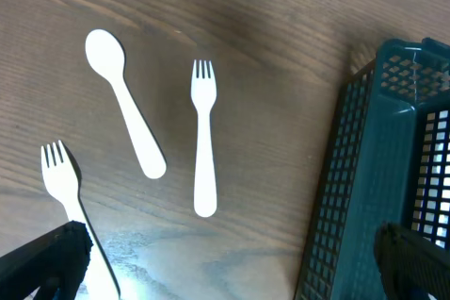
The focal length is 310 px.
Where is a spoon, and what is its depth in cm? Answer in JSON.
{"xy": [104, 51], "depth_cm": 30.6}
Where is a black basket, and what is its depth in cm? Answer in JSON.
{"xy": [408, 166], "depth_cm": 34.9}
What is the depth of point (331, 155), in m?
0.32
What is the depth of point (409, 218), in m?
0.33
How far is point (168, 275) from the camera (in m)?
0.29
